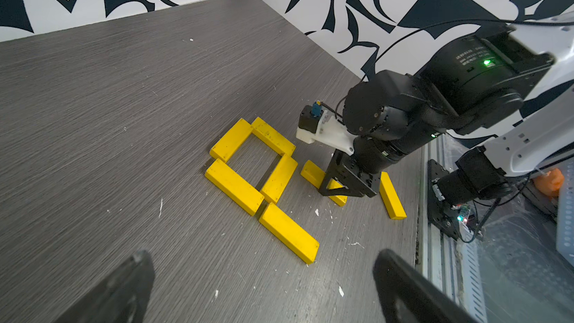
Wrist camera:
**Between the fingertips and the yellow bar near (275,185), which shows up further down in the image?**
In the image, the fingertips appear further down.

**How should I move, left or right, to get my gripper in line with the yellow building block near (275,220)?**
Looks like right.

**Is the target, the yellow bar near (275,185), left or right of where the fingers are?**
Right, I think.

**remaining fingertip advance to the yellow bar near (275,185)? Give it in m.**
Around 0.229 m forward.

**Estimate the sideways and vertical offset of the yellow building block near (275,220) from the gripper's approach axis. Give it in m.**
Move the gripper 0.024 m right and 0.165 m down.

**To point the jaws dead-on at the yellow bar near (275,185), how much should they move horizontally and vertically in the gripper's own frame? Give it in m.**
The sideways and vertical offset from the gripper's axis to the yellow bar near (275,185) is 0.027 m right and 0.146 m down.

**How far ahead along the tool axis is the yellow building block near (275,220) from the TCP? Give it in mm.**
The yellow building block near (275,220): 180 mm.

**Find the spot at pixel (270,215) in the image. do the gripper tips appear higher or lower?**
The gripper tips are lower in the image.

